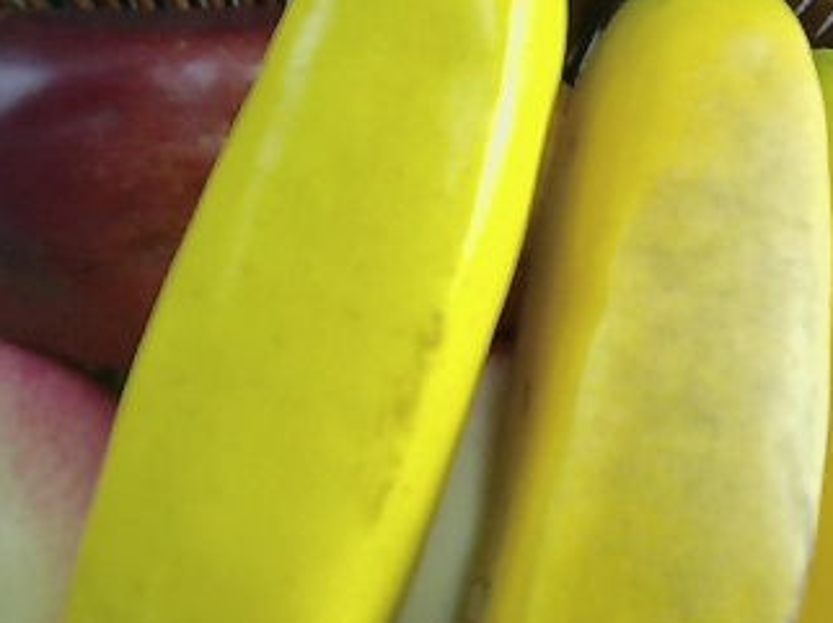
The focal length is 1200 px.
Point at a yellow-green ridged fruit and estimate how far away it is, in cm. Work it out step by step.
Position in the image: (303, 378)
Edge pixels: (158, 303), (467, 406)
Size in pixels = sqrt((467 - 158)^2 + (406 - 303)^2) = 326 px
True size ≈ 3.8 cm
Depth = focal length * true size / size in pixels = 1200 * 3.8 / 326 = 14.0 cm
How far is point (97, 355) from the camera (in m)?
0.183
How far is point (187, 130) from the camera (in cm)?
17.3
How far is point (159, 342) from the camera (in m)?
0.137
